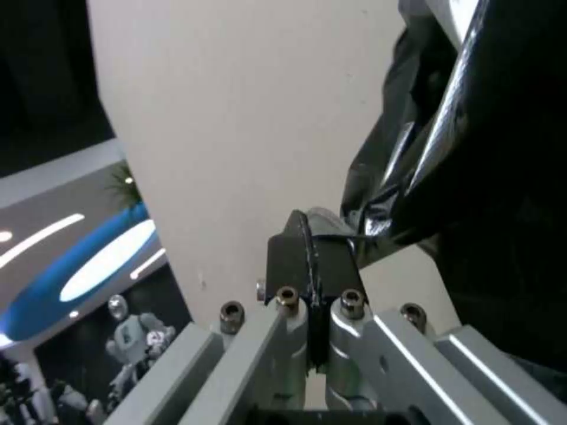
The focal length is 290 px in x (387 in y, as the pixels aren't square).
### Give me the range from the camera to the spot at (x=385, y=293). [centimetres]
61.0 cm

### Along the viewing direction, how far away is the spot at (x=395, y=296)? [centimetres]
58.8 cm

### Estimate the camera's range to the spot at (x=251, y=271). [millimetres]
1068 mm

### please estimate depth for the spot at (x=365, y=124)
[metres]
0.503 m

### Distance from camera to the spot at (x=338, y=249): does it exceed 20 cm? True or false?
false

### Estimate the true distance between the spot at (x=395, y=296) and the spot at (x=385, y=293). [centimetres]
2.5 cm

